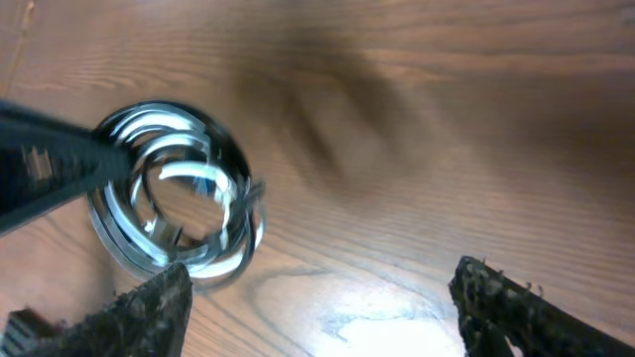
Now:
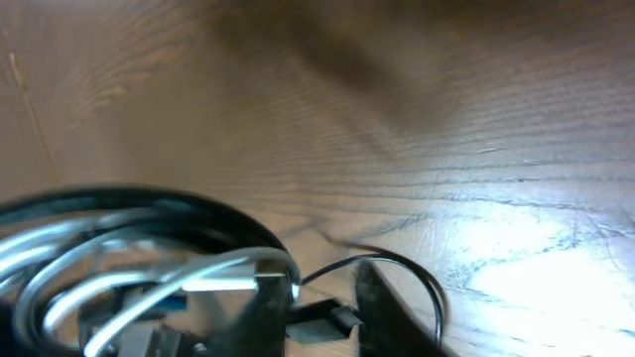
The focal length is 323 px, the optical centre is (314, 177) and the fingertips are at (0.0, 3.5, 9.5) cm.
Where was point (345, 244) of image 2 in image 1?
[264, 275]
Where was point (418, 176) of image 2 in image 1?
[335, 241]
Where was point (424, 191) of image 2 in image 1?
[335, 253]
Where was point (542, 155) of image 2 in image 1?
[410, 253]
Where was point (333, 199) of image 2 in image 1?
[271, 238]
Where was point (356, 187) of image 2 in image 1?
[290, 234]
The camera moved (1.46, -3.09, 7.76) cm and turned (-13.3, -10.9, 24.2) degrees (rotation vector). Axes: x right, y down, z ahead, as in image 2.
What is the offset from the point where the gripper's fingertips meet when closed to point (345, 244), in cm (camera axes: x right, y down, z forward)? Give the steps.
Match in image 1: (264, 275)
Lens distortion: small
Corrected for the turn = (264, 275) rotated by (13.3, 10.9, -24.2) degrees = (352, 198)
Shift in y = 198 - 244 = -46 px
Pixels from centre = 198 - 177 = 21 px
Depth = (focal length * move down - pixels from centre * move ahead) / shift = (323 * (-3.09) - 21 * 7.76) / (-46) = (-998.07 - 162.96) / (-46) = -1161.03 / (-46) = 25.2 cm
Right of the camera = (x - centre x) * depth / focal length = (345 - 314) * 25.2 / 323 = 2.4 cm
Down from the camera = (y - centre y) * depth / focal length = (244 - 177) * 25.2 / 323 = 5.2 cm
From the fingertips = (right, down, depth) - fingertips = (2.4, 5.2, 25.2) - (0.0, 3.5, 9.5) = (2.4, 1.7, 15.7) cm
Would closing now pinch that exact spot? no
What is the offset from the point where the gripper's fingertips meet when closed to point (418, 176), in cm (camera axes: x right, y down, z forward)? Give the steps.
Match in image 1: (335, 241)
Lens distortion: small
Corrected for the turn = (335, 241) rotated by (13.3, 10.9, -24.2) degrees = (405, 141)
Shift in y = 141 - 176 = -35 px
Pixels from centre = 141 - 177 = -36 px
Depth = (focal length * move down - pixels from centre * move ahead) / shift = (323 * (-3.09) - (-36) * 7.76) / (-35) = (-998.07 - (-279.36)) / (-35) = -718.71 / (-35) = 20.5 cm
Right of the camera = (x - centre x) * depth / focal length = (418 - 314) * 20.5 / 323 = 6.6 cm
Down from the camera = (y - centre y) * depth / focal length = (176 - 177) * 20.5 / 323 = -0.1 cm
From the fingertips = (right, down, depth) - fingertips = (6.6, -0.1, 20.5) - (0.0, 3.5, 9.5) = (6.6, -3.6, 11.0) cm
Would closing now pinch that exact spot? no
